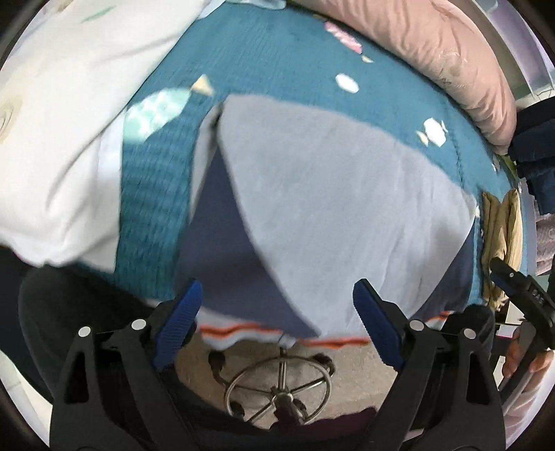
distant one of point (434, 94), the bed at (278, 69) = point (434, 94)
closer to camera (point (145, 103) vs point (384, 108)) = point (145, 103)
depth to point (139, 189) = 17 centimetres
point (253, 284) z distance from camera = 17 centimetres
